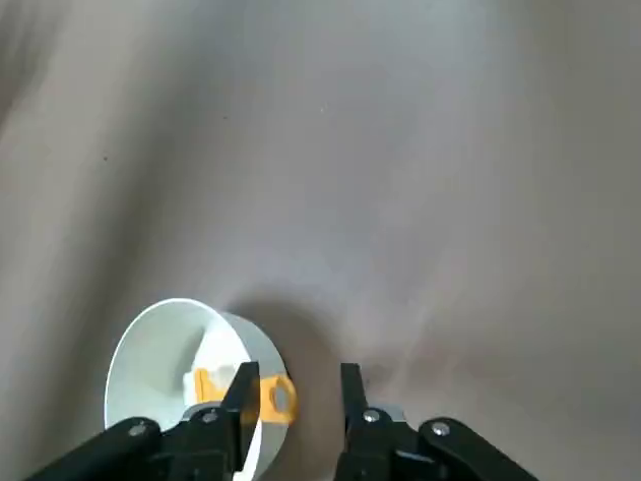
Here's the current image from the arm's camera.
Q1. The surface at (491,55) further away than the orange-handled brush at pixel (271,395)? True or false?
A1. true

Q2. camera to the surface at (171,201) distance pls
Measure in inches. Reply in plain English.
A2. Measured from the camera, the surface at (171,201) is 11.9 in away.

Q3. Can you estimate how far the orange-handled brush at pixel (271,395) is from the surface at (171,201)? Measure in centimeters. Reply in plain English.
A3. Measured in 3D, the distance from the surface at (171,201) to the orange-handled brush at pixel (271,395) is 18.9 cm.

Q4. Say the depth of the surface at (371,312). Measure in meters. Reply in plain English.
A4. In camera coordinates, the surface at (371,312) has a depth of 0.213 m.

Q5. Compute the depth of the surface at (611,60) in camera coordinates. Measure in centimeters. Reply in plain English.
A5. From where the picture was taken, the surface at (611,60) is about 17.7 cm away.

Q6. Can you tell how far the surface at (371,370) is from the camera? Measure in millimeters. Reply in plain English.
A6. The distance between the lens and the surface at (371,370) is 208 mm.

